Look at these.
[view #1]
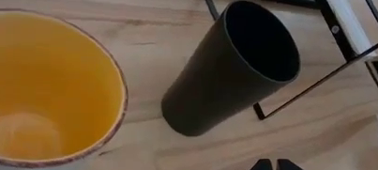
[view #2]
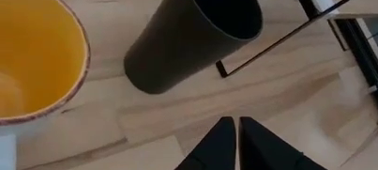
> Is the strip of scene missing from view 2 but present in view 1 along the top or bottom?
top
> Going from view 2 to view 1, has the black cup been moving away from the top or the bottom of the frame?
the top
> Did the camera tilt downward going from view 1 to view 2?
yes
